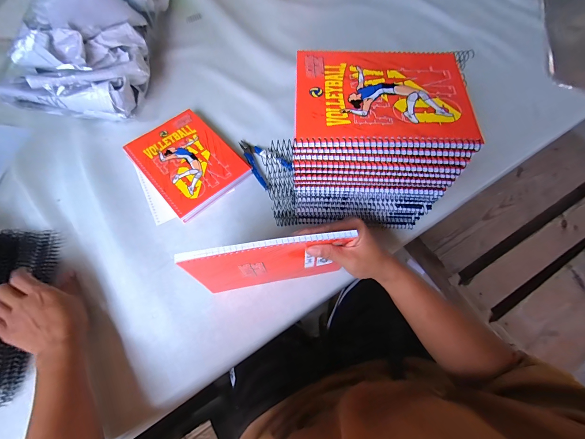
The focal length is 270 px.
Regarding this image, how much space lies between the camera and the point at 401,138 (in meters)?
0.28

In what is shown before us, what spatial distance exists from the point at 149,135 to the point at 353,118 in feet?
1.32

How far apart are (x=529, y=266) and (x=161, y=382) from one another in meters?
1.31

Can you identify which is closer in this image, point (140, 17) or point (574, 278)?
point (140, 17)

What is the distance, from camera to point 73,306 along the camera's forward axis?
0.38m

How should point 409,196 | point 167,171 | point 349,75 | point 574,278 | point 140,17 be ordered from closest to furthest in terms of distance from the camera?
point 349,75 < point 409,196 < point 167,171 < point 140,17 < point 574,278

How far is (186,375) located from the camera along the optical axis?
0.37m

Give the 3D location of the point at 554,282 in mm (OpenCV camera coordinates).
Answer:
(1013, 243, 1054)

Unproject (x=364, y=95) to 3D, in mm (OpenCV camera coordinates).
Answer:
(82, -142, 313)

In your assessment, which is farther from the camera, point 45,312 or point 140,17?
point 140,17

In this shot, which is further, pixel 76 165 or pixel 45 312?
pixel 76 165

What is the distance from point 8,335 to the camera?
0.34 metres

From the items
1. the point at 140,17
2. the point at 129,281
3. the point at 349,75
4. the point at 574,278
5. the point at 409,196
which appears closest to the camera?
the point at 349,75

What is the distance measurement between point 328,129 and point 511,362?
13.15 inches

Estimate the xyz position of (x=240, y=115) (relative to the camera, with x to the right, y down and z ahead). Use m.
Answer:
(-0.108, -0.218, 0.569)

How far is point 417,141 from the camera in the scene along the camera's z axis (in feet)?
0.93

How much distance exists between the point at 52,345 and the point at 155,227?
198 millimetres

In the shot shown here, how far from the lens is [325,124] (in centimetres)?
29.7

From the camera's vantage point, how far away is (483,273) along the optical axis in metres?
1.04

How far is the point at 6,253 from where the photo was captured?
421 millimetres

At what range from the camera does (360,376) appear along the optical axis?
468 mm

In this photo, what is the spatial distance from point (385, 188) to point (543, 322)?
1.08 meters

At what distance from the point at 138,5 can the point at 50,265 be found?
550mm
